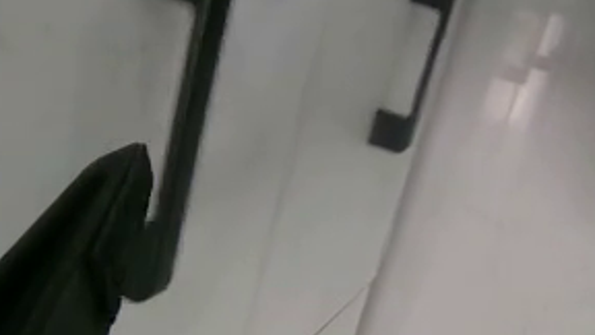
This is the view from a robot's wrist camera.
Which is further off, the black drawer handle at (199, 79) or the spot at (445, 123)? The spot at (445, 123)
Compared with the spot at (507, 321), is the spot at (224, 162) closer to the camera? Yes
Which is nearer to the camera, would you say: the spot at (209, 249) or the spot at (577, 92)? The spot at (209, 249)
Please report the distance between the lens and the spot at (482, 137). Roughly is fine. ~545 mm
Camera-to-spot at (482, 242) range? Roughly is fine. ~565 mm
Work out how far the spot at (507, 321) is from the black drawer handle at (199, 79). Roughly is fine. ~472 mm
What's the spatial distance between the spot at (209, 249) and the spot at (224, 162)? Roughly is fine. ~40 mm
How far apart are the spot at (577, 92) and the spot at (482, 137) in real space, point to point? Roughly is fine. ~82 mm
